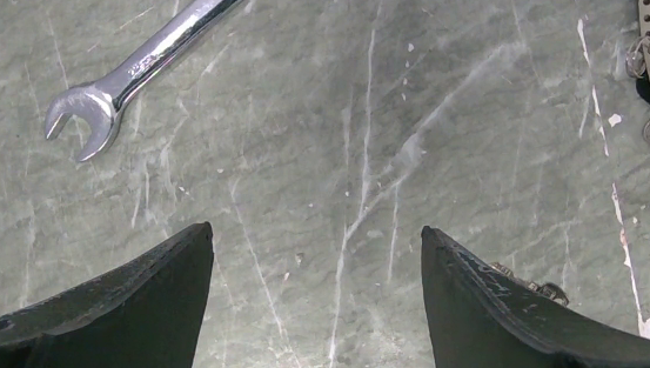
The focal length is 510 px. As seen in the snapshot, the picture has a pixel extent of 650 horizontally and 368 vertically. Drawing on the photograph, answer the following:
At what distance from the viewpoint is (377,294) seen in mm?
308

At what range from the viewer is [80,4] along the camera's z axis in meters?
0.32

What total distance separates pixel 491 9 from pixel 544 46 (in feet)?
0.12

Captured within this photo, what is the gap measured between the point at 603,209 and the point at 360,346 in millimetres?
167

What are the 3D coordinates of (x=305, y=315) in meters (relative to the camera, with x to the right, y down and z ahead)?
(-0.012, 0.080, 0.311)

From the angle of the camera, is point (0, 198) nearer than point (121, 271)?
No

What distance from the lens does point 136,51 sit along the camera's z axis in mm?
311

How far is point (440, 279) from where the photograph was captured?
0.12 m

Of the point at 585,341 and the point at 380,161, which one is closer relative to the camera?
the point at 585,341

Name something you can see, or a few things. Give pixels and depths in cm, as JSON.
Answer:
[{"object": "silver spanner", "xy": [191, 20], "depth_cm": 30.8}]

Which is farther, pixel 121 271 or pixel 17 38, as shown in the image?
pixel 17 38

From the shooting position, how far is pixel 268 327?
1.028 feet

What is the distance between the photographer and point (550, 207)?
29.8 cm

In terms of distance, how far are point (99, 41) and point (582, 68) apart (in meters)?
0.29

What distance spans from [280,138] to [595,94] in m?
0.19

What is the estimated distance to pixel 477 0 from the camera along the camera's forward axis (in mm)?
299

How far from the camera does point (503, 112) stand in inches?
11.78

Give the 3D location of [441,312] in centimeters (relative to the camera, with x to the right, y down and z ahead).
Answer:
(2.7, 3.0, 11.9)
